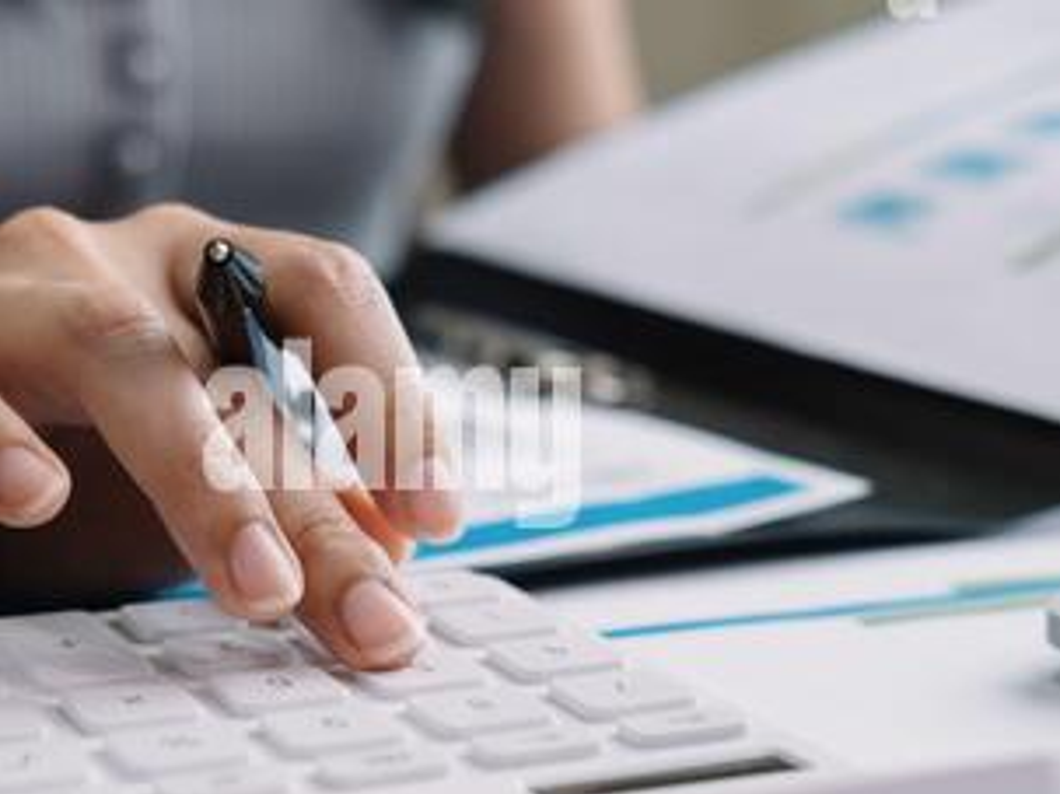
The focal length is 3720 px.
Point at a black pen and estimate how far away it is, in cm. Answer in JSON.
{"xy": [281, 376], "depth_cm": 63.4}
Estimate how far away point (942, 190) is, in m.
0.858
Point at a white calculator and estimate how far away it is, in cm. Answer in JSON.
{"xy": [362, 764], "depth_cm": 52.9}
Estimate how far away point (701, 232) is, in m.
0.884
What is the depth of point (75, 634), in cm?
60.2
